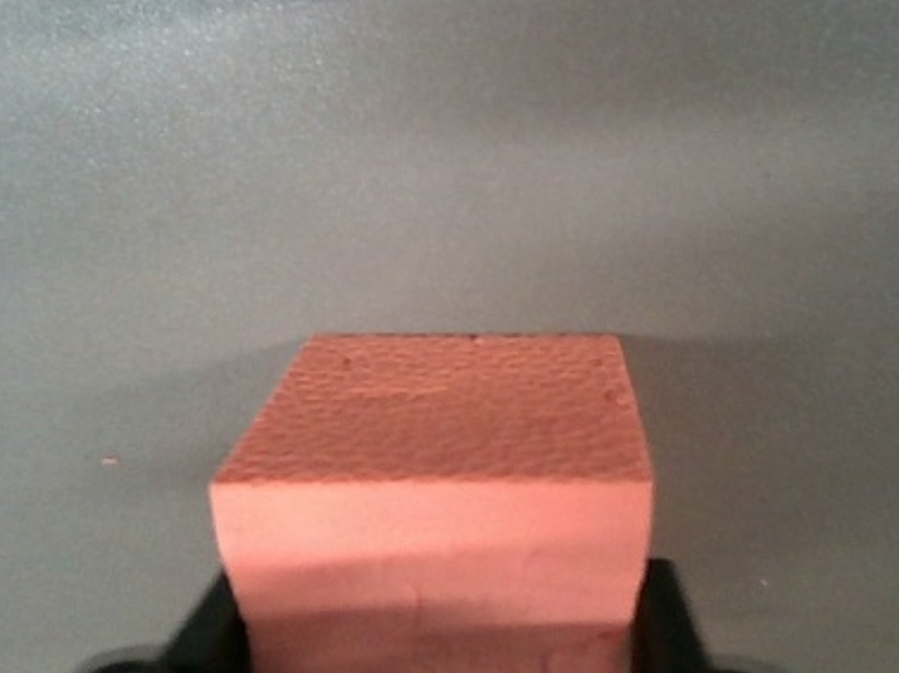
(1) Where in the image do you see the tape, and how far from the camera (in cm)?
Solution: I can't spot any tape.
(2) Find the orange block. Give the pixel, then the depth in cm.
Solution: 434,526, 12.3 cm
